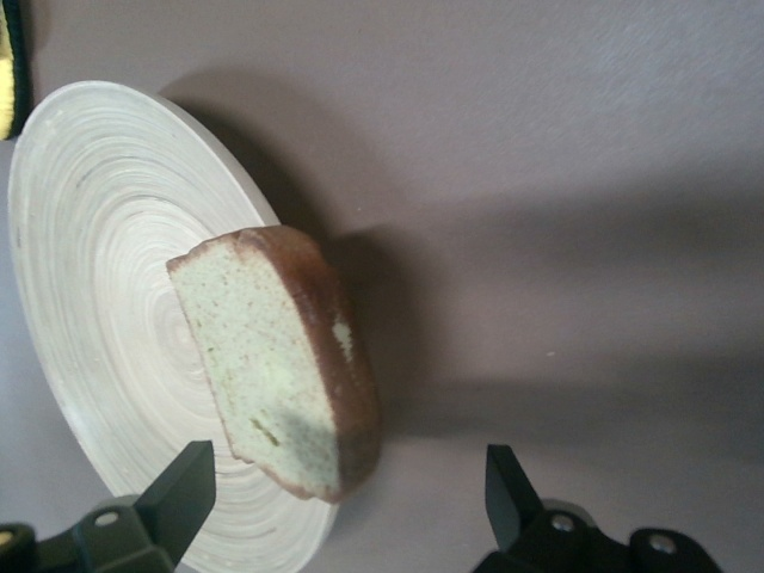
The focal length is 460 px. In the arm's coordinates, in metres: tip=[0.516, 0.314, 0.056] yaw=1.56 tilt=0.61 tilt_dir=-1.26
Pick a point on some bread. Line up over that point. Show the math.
Bread: at (264, 301)
Spot straight below the gripper: (354, 456)
Gap right in the image ≈ -0.033 m
Gap up in the image ≈ 0.054 m
Image right, in the arm's axes = (cos(yaw), sin(yaw)) = (cos(1.56), sin(1.56)) = (0.011, 1.000)
Image up, in the arm's axes = (-sin(yaw), cos(yaw)) = (-1.000, 0.011)
Move = gap right * image right + gap up * image up = -0.033 * (0.011, 1.000) + 0.054 * (-1.000, 0.011) = (-0.054, -0.032) m
New position = tip + move = (0.516, 0.314) + (-0.054, -0.032) = (0.462, 0.282) m
Distance to move = sqrt((-0.054)^2 + (-0.032)^2) = 0.063 m
Already lined up (within 0.02 m)? 0.063 >= 0.02, so no
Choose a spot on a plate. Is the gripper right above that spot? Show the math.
Plate: at (123, 184)
Spot straight below the gripper: (354, 456)
Gap right in the image ≈ -0.195 m
Gap up in the image ≈ 0.085 m
Image right, in the arm's axes = (cos(yaw), sin(yaw)) = (cos(1.56), sin(1.56)) = (0.011, 1.000)
Image up, in the arm's axes = (-sin(yaw), cos(yaw)) = (-1.000, 0.011)
Move = gap right * image right + gap up * image up = -0.195 * (0.011, 1.000) + 0.085 * (-1.000, 0.011) = (-0.087, -0.194) m
New position = tip + move = (0.516, 0.314) + (-0.087, -0.194) = (0.429, 0.120) m
Distance to move = sqrt((-0.087)^2 + (-0.194)^2) = 0.213 m
Lined up (within 0.02 m)? 0.213 >= 0.02, so no
